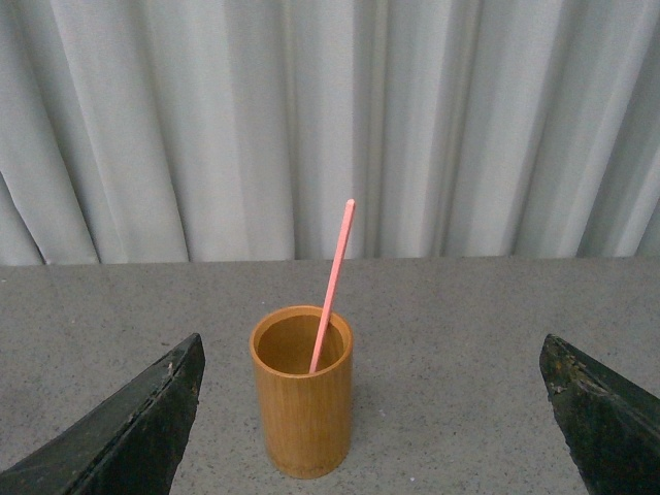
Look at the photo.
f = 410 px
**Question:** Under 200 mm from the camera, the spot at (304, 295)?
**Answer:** No.

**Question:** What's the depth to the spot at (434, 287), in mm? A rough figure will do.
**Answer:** 597 mm.

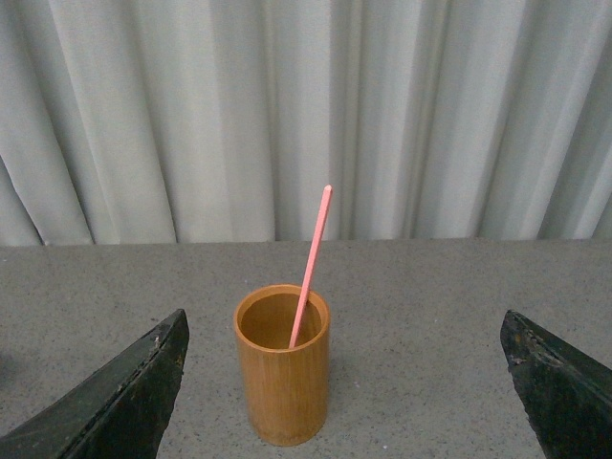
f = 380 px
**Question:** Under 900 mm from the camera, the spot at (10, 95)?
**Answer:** Yes.

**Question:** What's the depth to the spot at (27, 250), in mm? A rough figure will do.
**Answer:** 631 mm.

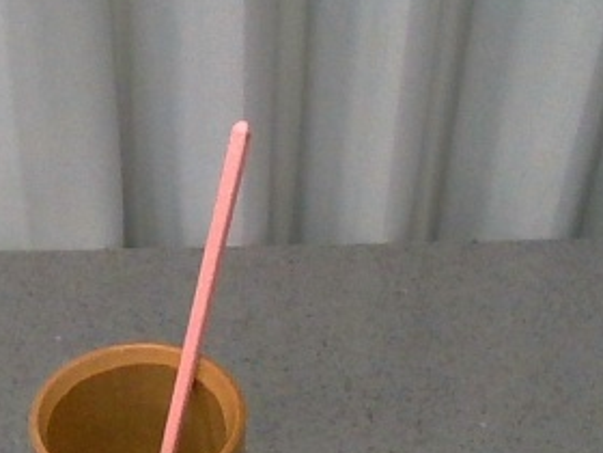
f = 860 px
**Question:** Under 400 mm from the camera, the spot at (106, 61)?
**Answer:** No.

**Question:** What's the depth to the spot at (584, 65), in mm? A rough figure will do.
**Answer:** 634 mm.

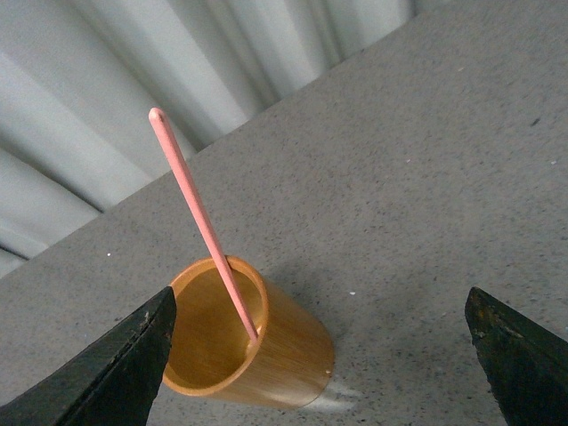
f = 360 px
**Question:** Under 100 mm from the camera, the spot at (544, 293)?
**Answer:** No.

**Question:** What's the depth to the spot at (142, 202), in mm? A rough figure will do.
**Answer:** 494 mm.

